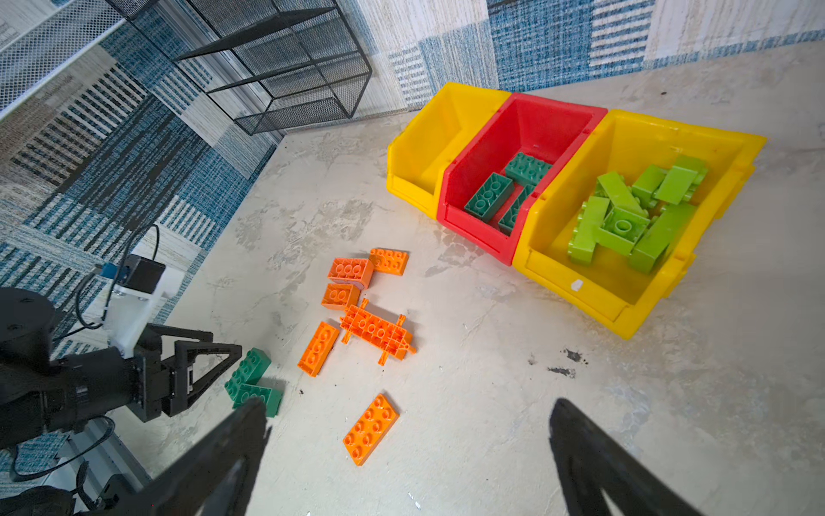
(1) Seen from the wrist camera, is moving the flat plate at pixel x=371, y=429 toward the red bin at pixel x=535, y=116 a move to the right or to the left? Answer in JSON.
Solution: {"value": "right"}
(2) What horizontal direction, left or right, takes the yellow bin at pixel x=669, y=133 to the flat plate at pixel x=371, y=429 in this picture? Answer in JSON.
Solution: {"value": "left"}
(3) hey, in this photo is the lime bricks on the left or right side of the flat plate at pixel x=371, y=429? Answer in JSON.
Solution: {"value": "right"}
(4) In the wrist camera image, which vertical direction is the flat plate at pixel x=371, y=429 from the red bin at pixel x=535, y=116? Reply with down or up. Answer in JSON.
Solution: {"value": "down"}
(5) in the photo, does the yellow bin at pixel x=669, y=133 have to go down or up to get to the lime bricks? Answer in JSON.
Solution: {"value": "down"}
